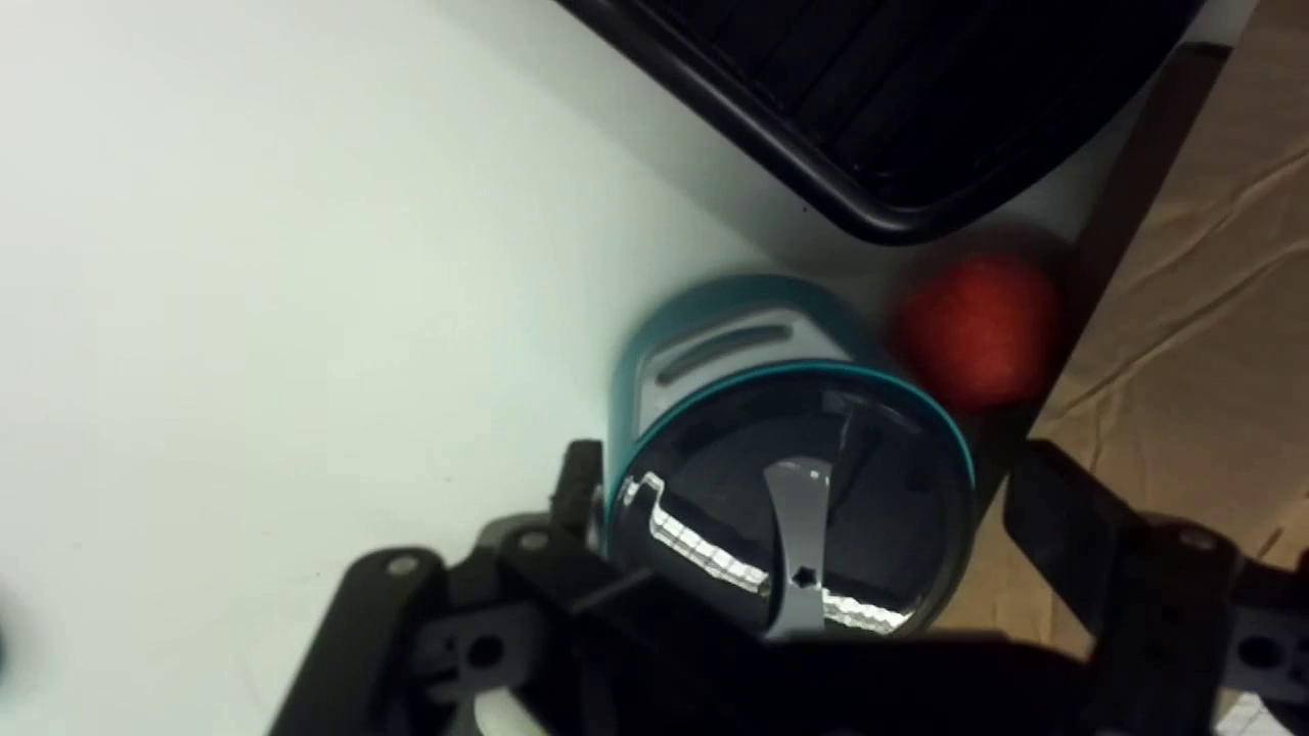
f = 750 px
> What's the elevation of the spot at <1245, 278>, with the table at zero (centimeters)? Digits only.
9.6
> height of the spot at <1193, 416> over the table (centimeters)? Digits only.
10.0
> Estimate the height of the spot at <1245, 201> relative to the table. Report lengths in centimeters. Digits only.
9.2
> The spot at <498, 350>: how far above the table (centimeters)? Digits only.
0.0
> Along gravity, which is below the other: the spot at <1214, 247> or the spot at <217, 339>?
spot at <217, 339>
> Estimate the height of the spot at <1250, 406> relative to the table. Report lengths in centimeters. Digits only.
10.6
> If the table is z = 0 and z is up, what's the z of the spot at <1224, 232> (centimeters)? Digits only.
9.1
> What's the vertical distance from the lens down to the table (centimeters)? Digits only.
25.6
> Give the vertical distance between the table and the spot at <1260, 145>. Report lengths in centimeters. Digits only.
9.0
